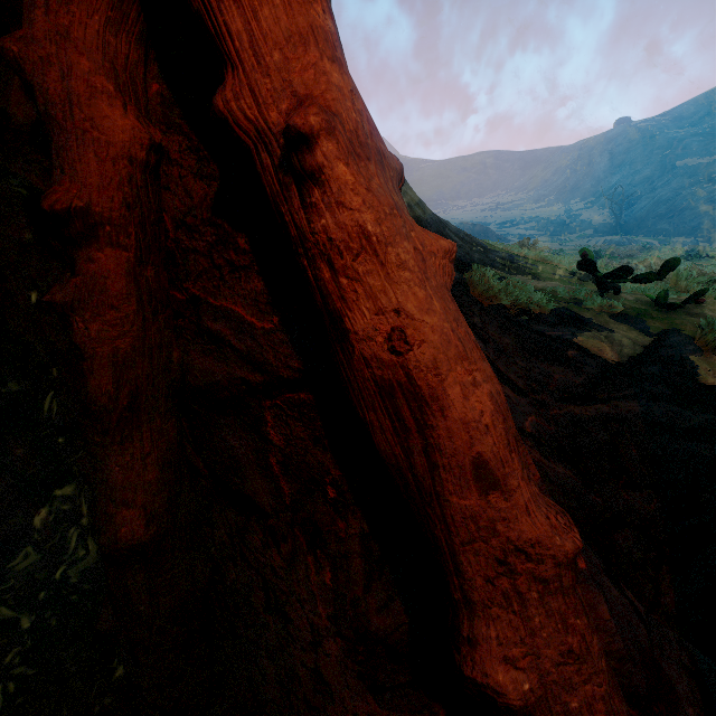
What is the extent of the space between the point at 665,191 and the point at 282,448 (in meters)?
64.6

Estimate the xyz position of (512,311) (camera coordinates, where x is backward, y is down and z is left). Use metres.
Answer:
(-3.06, -0.40, -1.32)

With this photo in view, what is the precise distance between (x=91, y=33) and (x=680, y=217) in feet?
187

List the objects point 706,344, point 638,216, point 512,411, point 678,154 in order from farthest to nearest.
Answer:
1. point 678,154
2. point 638,216
3. point 706,344
4. point 512,411

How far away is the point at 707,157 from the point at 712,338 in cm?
6949

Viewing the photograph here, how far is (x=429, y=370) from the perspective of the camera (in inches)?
36.1

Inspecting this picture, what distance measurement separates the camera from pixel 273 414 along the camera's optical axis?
148 cm

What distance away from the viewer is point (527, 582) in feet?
3.01

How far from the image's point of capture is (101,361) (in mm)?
1358

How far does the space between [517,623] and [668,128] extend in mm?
89958

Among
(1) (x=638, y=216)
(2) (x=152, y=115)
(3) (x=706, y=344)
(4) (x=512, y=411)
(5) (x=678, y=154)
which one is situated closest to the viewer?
(2) (x=152, y=115)

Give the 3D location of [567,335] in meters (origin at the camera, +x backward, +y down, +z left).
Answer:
(-2.91, -0.19, -1.71)

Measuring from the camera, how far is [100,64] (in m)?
1.28

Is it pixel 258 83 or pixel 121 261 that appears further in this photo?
pixel 121 261

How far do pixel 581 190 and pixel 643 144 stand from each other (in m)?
10.2

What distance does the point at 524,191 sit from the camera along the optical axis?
7994cm

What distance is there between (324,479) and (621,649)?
1250 mm

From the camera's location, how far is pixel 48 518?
290 centimetres

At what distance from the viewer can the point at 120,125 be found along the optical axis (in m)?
1.28

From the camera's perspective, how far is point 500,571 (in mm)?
926

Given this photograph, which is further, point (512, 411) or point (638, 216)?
point (638, 216)

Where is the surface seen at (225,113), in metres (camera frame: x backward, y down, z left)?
(-0.98, -0.67, 0.36)
